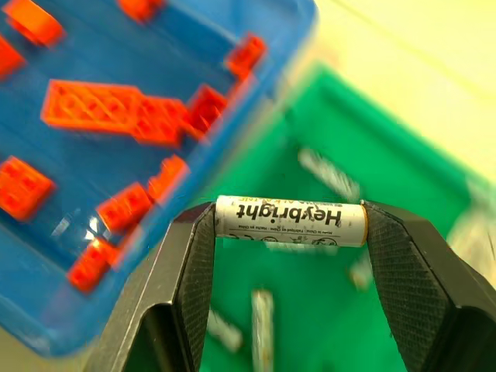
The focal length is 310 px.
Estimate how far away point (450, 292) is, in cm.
5.8
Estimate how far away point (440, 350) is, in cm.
6.1
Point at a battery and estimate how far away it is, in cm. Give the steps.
Location: (290, 220)
Opposite edges: (289, 243), (292, 200)
Span in the image = sqrt((292 - 289)**2 + (243 - 200)**2) = 43 px
Actual span ~ 1.3 cm
Depth = focal length * actual span / span in the image = 310 * 1.3 / 43 = 9.4 cm
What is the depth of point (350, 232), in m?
0.10
